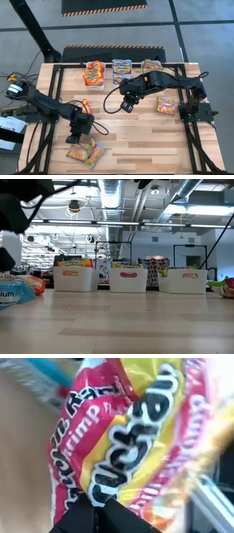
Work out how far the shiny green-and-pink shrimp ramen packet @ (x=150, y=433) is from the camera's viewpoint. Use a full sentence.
The shiny green-and-pink shrimp ramen packet @ (x=150, y=433) has a depth from the camera of 9.2 cm.

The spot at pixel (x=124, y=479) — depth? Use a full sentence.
The camera sees the spot at pixel (x=124, y=479) at a depth of 9.3 cm.

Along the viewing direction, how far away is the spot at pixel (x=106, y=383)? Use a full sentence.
Seen from the camera, the spot at pixel (x=106, y=383) lies at a depth of 9.4 cm.

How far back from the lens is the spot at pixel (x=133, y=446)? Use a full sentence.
Along the camera's viewing axis, the spot at pixel (x=133, y=446) is 9.1 cm out.

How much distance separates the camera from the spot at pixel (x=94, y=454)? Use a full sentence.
The distance between the lens and the spot at pixel (x=94, y=454) is 9.1 cm.

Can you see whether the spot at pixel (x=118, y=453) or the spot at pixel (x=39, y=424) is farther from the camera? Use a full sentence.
Between the spot at pixel (x=118, y=453) and the spot at pixel (x=39, y=424), the more distant from the lens is the spot at pixel (x=39, y=424).

